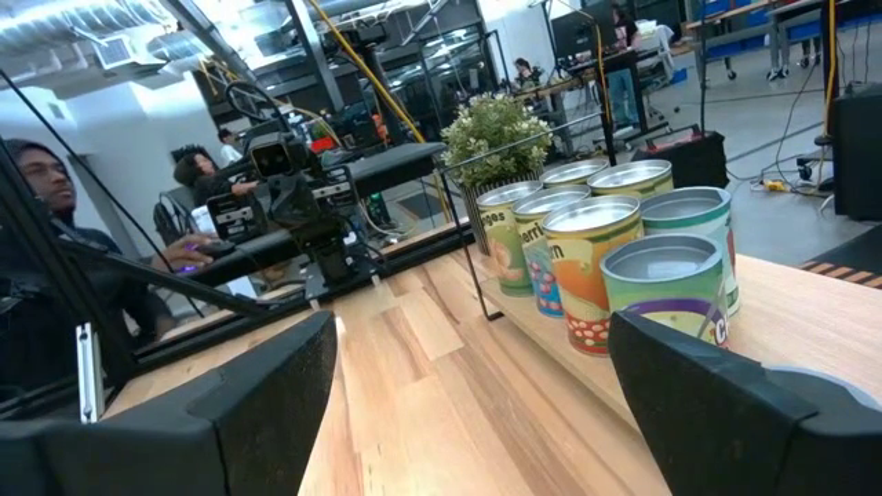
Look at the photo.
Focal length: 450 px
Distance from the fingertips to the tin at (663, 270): 18.7cm.
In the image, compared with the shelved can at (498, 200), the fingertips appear lower.
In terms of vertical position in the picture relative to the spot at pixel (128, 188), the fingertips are further down.
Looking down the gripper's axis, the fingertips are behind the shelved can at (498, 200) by 33.1cm.
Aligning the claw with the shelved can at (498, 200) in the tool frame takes 4.7cm right and 5.2cm down.
